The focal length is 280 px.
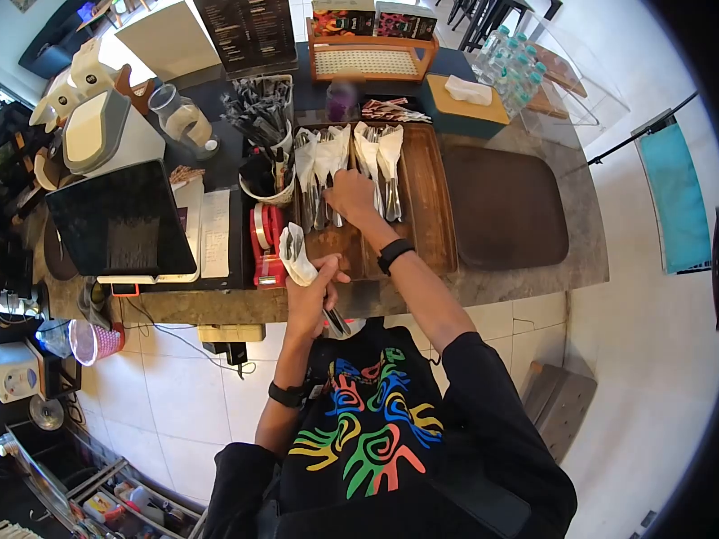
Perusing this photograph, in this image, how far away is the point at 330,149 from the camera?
0.54 m

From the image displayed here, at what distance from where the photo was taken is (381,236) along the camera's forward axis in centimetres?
42.3

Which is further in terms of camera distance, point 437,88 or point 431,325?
point 437,88

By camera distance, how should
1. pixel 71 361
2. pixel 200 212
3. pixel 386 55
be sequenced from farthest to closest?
pixel 71 361 → pixel 386 55 → pixel 200 212

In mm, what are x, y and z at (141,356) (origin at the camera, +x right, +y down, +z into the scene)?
(-1442, 608, 1363)

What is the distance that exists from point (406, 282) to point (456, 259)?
0.23 meters

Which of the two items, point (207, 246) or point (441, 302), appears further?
point (207, 246)

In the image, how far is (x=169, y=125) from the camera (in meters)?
0.35

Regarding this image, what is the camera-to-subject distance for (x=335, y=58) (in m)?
0.61

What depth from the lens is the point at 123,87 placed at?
40.1 centimetres

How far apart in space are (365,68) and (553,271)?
75.7 centimetres

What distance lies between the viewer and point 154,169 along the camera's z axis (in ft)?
0.71

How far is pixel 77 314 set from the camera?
48.9 cm

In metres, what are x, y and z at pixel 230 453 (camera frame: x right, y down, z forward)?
(-0.188, 0.291, 0.324)

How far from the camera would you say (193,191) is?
43.4cm

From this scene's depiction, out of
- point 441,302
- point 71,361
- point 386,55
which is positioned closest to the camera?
point 441,302

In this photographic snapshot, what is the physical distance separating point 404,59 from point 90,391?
9.688 ft

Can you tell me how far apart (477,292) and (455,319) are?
11.72 inches

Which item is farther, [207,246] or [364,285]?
[364,285]

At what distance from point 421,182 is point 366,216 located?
235mm

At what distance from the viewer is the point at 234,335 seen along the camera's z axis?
1.844 feet

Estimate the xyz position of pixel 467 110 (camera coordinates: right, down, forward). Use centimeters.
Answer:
(27.2, -37.2, 54.4)

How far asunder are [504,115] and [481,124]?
0.07 meters
